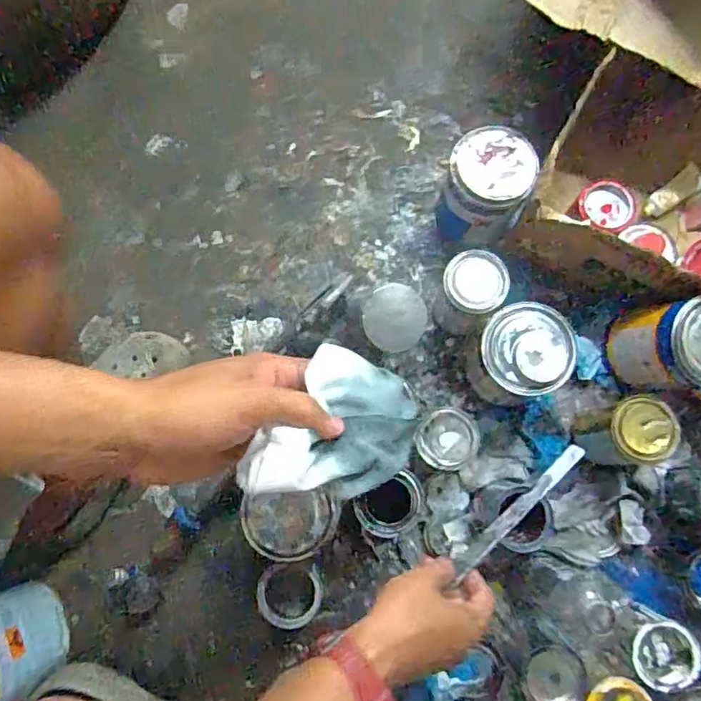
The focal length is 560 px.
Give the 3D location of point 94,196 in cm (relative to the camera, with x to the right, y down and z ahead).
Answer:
(-36.0, -21.6, 79.0)

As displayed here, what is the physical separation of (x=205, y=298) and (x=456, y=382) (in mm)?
360

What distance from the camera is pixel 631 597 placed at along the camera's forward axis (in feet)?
2.127

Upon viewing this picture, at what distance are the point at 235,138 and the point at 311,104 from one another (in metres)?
0.122

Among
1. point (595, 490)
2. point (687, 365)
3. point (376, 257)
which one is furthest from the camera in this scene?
point (376, 257)

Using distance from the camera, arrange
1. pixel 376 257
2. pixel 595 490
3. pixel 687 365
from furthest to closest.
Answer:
pixel 376 257, pixel 595 490, pixel 687 365

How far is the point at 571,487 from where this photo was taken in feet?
2.291

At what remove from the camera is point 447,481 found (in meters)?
0.714

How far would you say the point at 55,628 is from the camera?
2.185 feet

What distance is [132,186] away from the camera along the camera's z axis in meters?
0.799

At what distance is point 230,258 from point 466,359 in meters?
0.352

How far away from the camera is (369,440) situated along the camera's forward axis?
355 millimetres

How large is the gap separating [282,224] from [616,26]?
0.472 meters

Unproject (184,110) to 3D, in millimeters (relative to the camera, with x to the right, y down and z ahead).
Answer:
(-244, -352, 825)

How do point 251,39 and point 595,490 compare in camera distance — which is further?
point 251,39

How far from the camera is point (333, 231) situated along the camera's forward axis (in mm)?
785

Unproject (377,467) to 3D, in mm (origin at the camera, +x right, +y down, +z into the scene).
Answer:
(17, 74, 353)

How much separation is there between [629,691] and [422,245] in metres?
0.583

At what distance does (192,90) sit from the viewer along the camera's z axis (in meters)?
0.832

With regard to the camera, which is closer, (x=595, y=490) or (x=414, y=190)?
(x=595, y=490)

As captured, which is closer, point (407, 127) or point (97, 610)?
point (97, 610)

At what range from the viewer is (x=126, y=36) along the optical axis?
84.1cm

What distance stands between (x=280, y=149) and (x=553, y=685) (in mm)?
767
